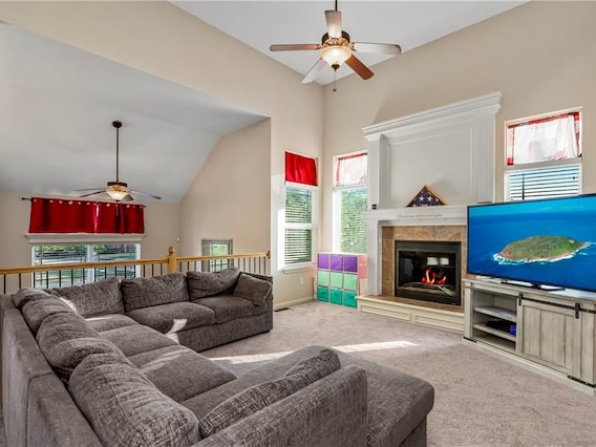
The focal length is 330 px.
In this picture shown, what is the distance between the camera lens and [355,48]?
2.94 metres

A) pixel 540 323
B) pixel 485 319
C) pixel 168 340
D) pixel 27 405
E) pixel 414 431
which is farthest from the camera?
pixel 485 319

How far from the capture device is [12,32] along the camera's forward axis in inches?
126

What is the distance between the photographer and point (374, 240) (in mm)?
5329

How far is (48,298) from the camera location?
2.40 meters

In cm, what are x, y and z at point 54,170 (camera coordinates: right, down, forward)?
(-425, -92, 571)

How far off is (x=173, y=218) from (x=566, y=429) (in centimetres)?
741

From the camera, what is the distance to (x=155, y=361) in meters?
2.12

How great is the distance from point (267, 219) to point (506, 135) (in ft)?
11.6

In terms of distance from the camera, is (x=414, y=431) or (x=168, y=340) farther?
(x=168, y=340)

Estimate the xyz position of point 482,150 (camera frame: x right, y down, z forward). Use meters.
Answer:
(2.38, -0.94, 4.27)

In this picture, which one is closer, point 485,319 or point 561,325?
point 561,325

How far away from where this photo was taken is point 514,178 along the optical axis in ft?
13.5

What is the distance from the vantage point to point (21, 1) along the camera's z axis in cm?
314

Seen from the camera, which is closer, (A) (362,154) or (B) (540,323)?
(B) (540,323)

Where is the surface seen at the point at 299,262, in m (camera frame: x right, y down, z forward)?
(0.03, 0.71, 5.94)

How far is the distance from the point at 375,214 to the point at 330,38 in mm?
2985

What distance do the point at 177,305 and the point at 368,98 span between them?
443 cm

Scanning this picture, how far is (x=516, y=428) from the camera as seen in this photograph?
220cm

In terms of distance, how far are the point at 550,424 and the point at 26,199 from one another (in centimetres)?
781

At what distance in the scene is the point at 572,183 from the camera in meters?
3.67

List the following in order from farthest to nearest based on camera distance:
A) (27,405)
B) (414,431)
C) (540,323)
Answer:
(540,323)
(414,431)
(27,405)

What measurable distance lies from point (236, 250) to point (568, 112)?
16.6 ft
